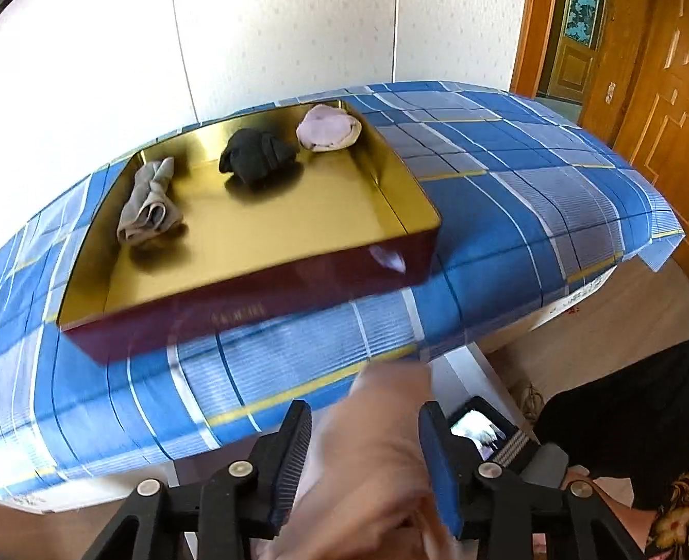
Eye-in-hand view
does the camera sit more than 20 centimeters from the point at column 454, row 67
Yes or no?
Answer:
Yes.
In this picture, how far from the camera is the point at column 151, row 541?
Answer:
4.4 centimeters.
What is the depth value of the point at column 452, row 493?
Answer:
6.4 centimeters.
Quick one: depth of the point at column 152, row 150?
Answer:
32.3 centimeters.
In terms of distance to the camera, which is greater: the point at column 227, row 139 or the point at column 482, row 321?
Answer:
The point at column 227, row 139.
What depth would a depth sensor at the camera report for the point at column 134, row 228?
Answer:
25.0 centimeters.
